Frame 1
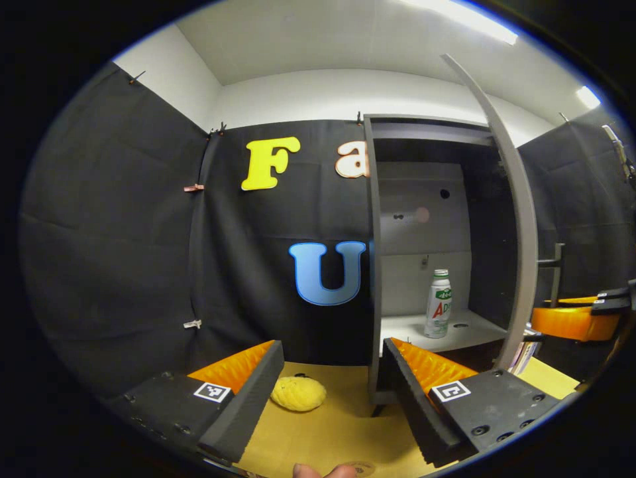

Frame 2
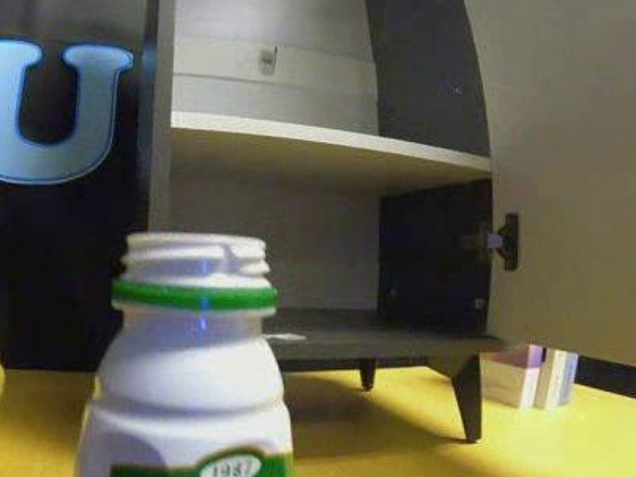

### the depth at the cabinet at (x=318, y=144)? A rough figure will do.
Around 0.44 m.

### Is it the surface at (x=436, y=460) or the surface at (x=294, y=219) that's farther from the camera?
The surface at (x=294, y=219).

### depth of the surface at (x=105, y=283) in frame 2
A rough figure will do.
Around 0.74 m.

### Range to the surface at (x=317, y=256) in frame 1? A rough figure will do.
Around 0.84 m.

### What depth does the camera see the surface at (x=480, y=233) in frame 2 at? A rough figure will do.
Around 0.54 m.

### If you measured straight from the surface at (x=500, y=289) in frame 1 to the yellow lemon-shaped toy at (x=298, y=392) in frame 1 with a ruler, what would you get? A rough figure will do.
Around 0.67 m.

